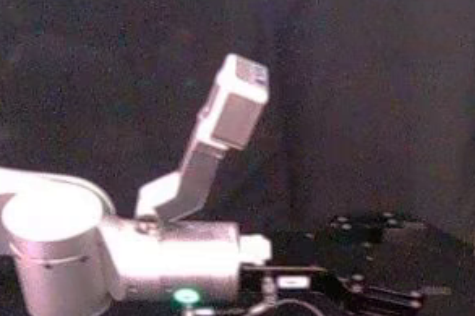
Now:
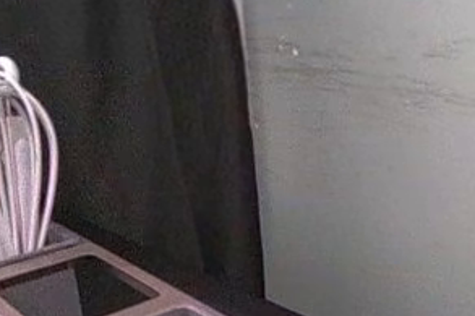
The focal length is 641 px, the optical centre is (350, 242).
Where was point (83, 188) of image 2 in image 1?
[448, 212]
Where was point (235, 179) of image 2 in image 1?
out of view
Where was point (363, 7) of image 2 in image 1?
out of view
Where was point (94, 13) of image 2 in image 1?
out of view
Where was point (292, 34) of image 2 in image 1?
out of view
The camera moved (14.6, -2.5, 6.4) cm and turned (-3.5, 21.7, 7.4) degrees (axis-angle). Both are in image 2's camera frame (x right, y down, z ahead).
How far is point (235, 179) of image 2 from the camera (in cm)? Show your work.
Match in image 1: out of view, so can't triangulate
Estimated depth ≈ 97.7 cm
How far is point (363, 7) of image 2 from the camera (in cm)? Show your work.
Match in image 1: out of view, so can't triangulate
Estimated depth ≈ 78.5 cm
